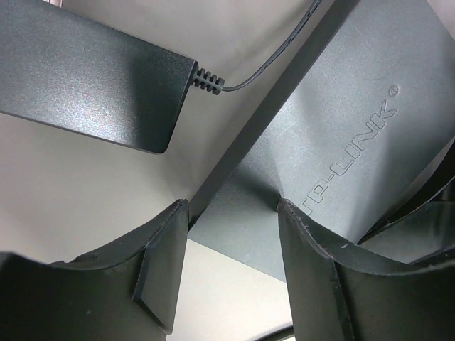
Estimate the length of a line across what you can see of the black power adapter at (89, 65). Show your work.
Actual span ≈ 4.1 cm
Opposite edges: (72, 131), (101, 25)
Span in the image = √((101 - 72)² + (131 - 25)²) = 110 px
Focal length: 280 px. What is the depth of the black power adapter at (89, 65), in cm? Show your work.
Distance = focal length · actual span / span in the image = 280 · 4.1 / 110 = 10.4 cm
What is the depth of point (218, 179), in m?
0.15
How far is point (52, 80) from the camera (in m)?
0.10
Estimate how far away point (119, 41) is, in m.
0.10
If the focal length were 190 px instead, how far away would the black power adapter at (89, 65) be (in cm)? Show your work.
Distance = focal length · actual span / span in the image = 190 · 4.1 / 110 = 7.1 cm
